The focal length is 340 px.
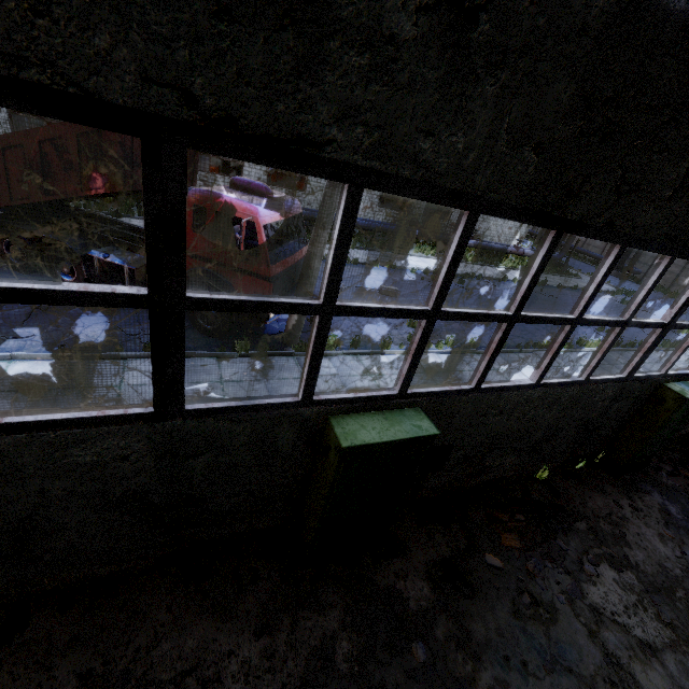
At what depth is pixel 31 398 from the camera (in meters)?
6.40

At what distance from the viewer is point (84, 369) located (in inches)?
289

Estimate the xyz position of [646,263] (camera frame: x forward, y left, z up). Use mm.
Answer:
(40625, -35610, 9585)

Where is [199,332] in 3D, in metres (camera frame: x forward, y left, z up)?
(9.43, 3.96, 0.34)

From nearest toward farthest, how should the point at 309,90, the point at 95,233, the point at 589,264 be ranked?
the point at 309,90
the point at 95,233
the point at 589,264

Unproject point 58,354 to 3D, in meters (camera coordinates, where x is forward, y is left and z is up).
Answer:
(7.36, 6.11, -0.22)

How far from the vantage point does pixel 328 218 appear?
27.7ft

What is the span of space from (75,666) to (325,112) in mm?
5740

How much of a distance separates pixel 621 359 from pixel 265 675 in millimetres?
18466

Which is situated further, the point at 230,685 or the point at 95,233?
the point at 95,233

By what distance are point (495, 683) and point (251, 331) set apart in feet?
28.7

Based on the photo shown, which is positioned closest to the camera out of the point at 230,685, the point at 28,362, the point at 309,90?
the point at 309,90

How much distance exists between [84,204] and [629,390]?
21.2m

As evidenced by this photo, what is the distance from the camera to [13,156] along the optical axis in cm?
817

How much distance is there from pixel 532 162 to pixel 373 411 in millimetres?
3095

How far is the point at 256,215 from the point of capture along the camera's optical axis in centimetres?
761

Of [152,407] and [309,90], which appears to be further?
[152,407]

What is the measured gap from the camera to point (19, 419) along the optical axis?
2.81 metres

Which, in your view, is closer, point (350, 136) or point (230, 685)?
point (350, 136)

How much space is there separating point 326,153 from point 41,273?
11.8 metres

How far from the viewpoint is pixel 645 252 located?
40719 mm

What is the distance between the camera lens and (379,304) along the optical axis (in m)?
3.58

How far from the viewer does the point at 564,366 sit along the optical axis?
535 inches
